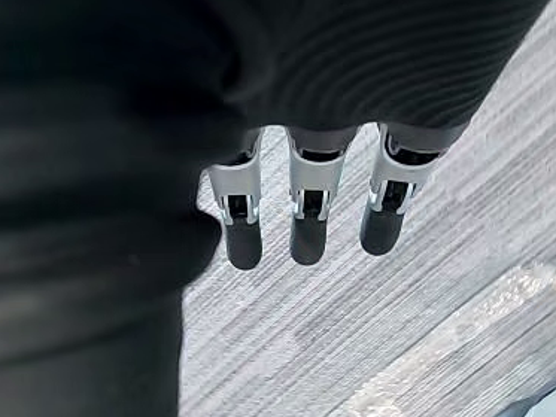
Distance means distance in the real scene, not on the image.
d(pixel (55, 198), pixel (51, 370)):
2.1 centimeters
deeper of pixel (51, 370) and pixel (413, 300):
Pixel (413, 300)
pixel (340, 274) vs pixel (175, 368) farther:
Pixel (340, 274)
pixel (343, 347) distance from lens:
56.8 centimeters
